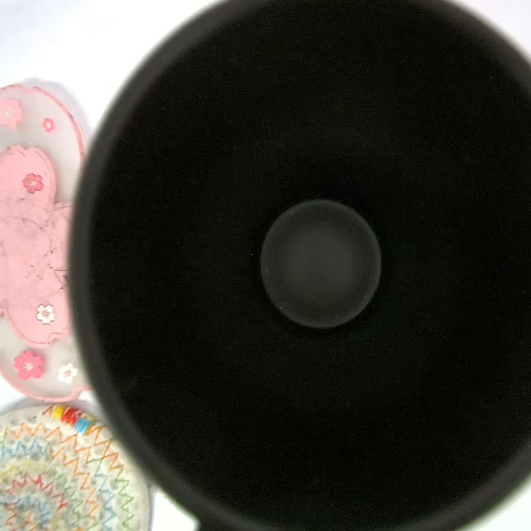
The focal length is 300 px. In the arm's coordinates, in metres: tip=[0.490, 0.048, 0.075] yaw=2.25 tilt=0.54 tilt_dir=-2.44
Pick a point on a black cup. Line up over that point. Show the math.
Black cup: pixel (251, 426)
Spot straight below the gripper: (304, 365)
Error right in the image ≈ -0.011 m
Error up in the image ≈ 0.012 m (as if seen from straight overhead; perspective puts the point's pixel below the landing spot)
Image right, in the arm's axes = (cos(yaw), sin(yaw)) = (cos(2.25), sin(2.25)) = (-0.628, 0.778)
Image up, in the arm's axes = (-sin(yaw), cos(yaw)) = (-0.778, -0.628)
Move = error right · image right + error up · image up = -0.011 · (-0.628, 0.778) + 0.012 · (-0.778, -0.628) = (-0.002, -0.016) m
Goal = tip + move = (0.490, 0.048) + (-0.002, -0.016) = (0.488, 0.032) m
Length of the move = √((-0.002)² + (-0.016)²) = 0.016 m
Lined up before the move (within 0.02 m)? 0.016 < 0.02, so yes
